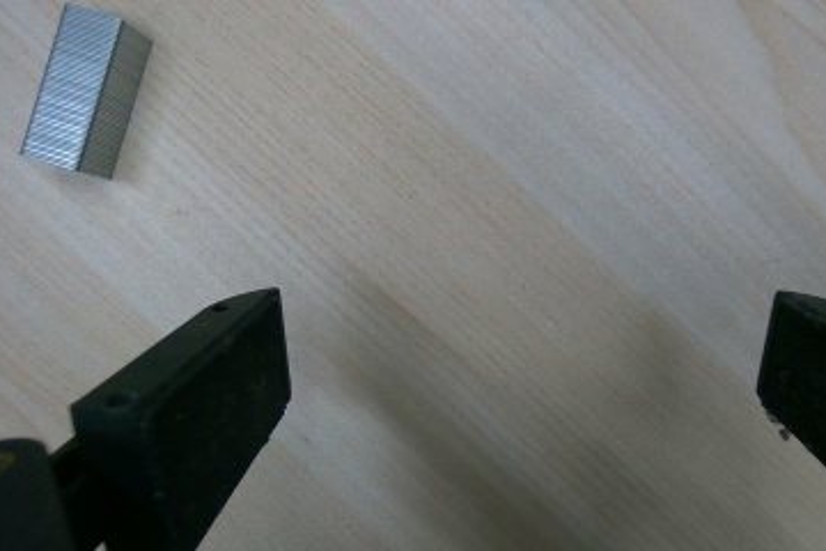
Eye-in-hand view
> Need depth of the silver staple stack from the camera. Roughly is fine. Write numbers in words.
Eleven centimetres.
